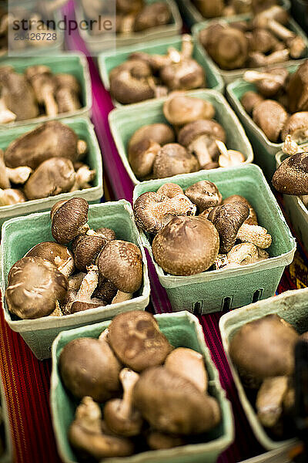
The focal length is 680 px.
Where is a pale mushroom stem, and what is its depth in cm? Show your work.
Position in the image: (127, 392)
Edge pixels: (124, 419), (129, 369)
Apparent span = sqrt((129 - 124)**2 + (419 - 369)**2) = 50 px
Physical span ~ 3.2 cm
Distance = focal length * physical span / apparent span = 680 * 3.2 / 50 = 43.5 cm
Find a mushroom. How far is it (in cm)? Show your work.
Position in the image: (174, 403)
Edge pixels: (136, 383), (216, 424)
Apparent span = sqrt((216 - 136)**2 + (424 - 383)**2) = 90 px
Physical span ~ 5.4 cm
Distance = focal length * physical span / apparent span = 680 * 5.4 / 90 = 40.8 cm
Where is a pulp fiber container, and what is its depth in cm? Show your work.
Position in the image: (229, 278)
Edge pixels: (214, 311), (248, 164)
Apparent span = sqrt((248 - 214)**2 + (311 - 164)**2) = 151 px
Physical span ~ 11.9 cm
Distance = focal length * physical span / apparent span = 680 * 11.9 / 151 = 53.6 cm
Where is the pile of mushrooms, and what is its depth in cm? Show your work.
Position in the image: (135, 390)
Edge pixels: (59, 367), (219, 417)
Apparent span = sqrt((219 - 59)**2 + (417 - 367)**2) = 168 px
Physical span ~ 10.7 cm
Distance = focal length * physical span / apparent span = 680 * 10.7 / 168 = 43.3 cm
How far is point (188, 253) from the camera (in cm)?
49.2
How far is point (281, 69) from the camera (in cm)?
67.8
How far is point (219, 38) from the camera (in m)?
0.720
